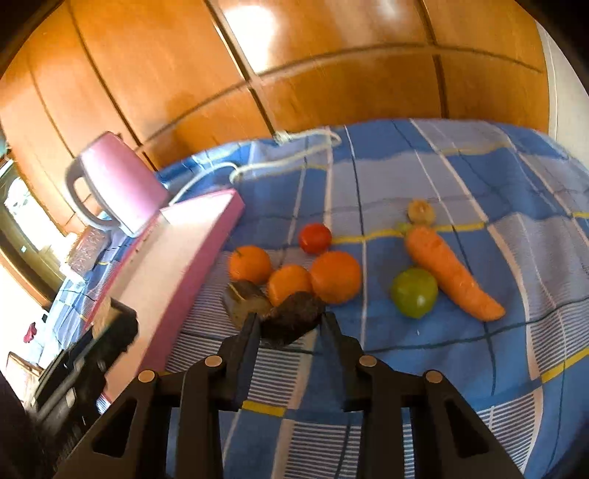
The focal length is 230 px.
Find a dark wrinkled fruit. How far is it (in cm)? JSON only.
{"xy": [291, 320], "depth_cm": 11.4}
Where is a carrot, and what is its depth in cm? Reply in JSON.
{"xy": [426, 247], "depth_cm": 14.6}
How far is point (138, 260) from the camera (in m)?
0.32
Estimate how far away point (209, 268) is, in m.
0.25
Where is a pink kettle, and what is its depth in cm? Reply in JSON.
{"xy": [125, 188], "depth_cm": 36.5}
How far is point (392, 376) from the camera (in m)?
0.07
